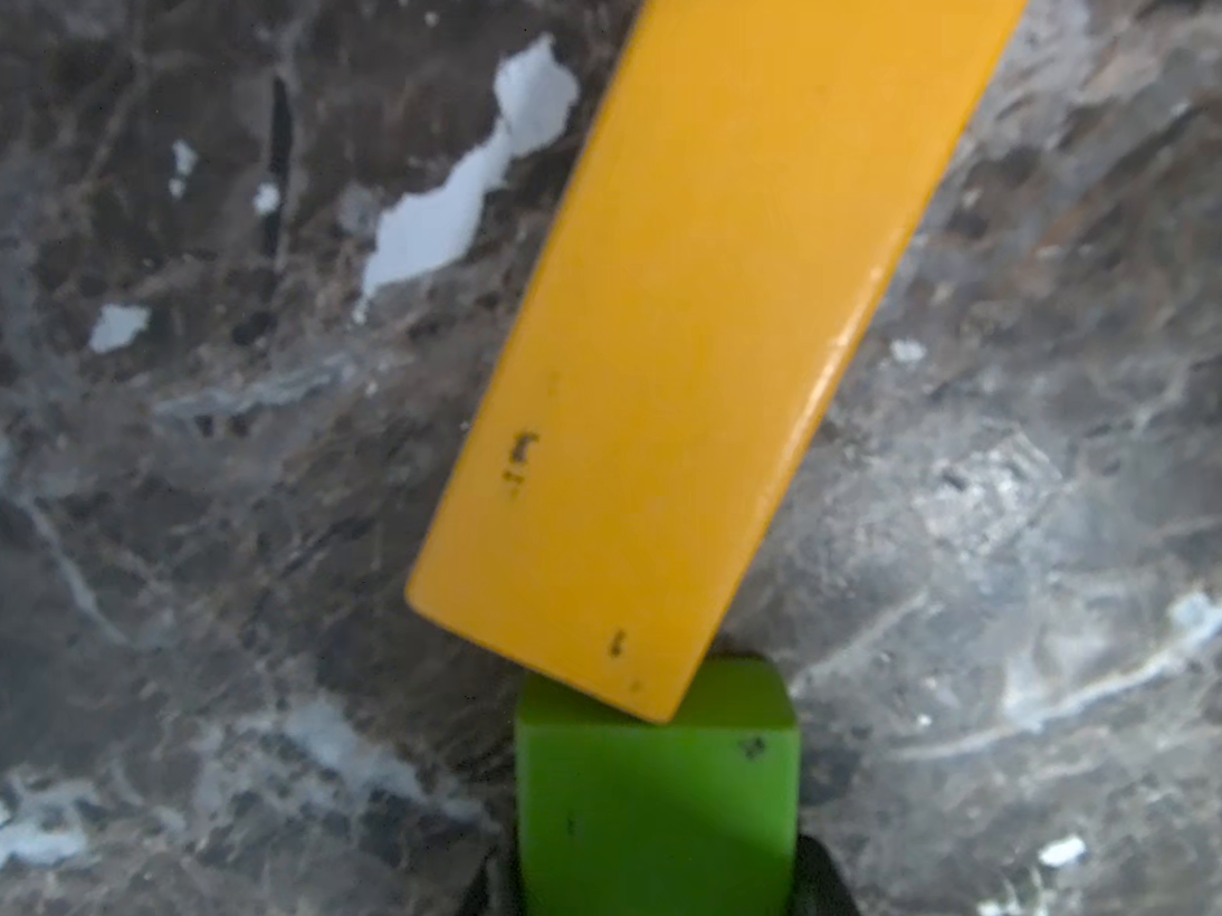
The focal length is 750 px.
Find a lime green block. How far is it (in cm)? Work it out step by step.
Pixel: (659, 811)
Edge pixels: (525, 899), (788, 899)
Apparent size = 788 - 525 = 263 px
Real size ~ 2.8 cm
Distance = focal length * real size / apparent size = 750 * 2.8 / 263 = 8.0 cm
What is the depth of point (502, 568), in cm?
7.2
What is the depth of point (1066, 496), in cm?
8.7
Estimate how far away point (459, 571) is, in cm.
7.2
